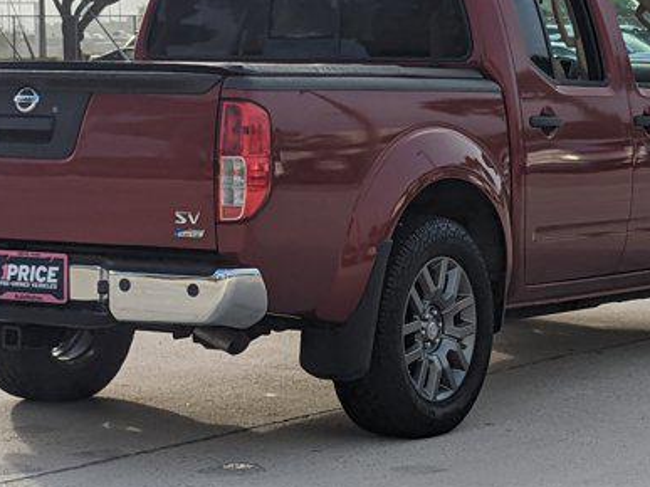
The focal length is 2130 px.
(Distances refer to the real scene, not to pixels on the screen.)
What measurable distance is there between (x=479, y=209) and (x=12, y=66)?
6.20 ft

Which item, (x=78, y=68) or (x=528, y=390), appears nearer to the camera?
(x=78, y=68)

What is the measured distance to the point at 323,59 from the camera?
8518mm

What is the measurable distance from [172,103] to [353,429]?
1.66m

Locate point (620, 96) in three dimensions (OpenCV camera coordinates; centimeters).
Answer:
(123, -61, 890)

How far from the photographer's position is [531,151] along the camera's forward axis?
8277mm

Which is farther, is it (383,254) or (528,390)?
(528,390)

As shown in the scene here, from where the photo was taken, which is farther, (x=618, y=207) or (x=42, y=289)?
(x=618, y=207)

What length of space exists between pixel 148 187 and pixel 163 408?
164 centimetres

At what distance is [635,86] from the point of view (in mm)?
9023

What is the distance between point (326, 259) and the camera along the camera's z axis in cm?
721

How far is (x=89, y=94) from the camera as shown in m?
7.11

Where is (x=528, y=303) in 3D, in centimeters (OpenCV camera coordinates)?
(81, 24, 852)

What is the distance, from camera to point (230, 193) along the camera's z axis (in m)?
6.91

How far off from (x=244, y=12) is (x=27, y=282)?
79.6 inches

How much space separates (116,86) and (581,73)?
2500 millimetres

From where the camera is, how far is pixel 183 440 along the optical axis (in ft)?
25.5

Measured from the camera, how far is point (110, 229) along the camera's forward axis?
710 centimetres

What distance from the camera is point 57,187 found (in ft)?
23.6

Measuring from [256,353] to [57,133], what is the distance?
2873 millimetres

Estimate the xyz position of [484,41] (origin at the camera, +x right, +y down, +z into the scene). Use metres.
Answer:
(0.61, -0.78, 8.20)
